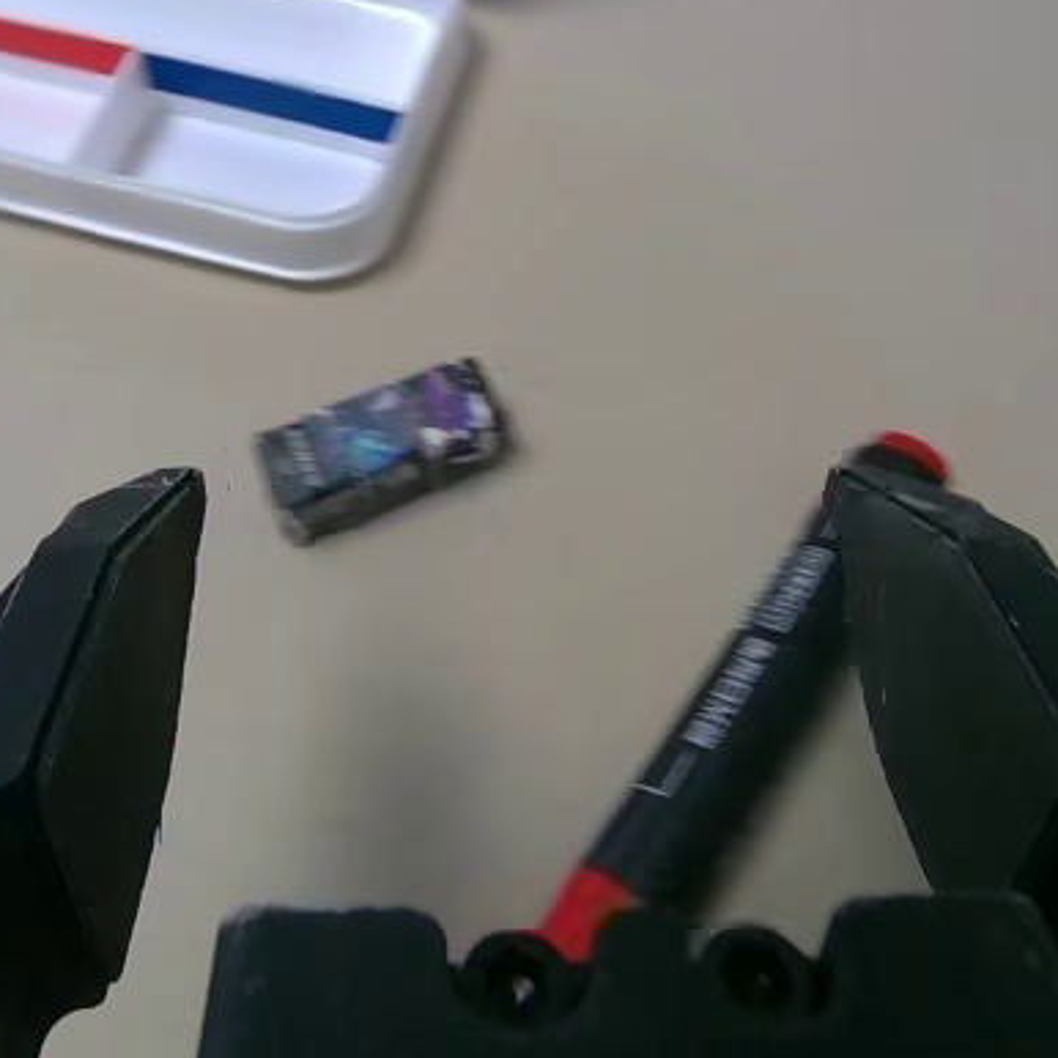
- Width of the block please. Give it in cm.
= 2.1
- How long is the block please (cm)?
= 4.3
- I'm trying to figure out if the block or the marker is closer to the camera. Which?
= marker
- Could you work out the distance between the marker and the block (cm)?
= 6.8
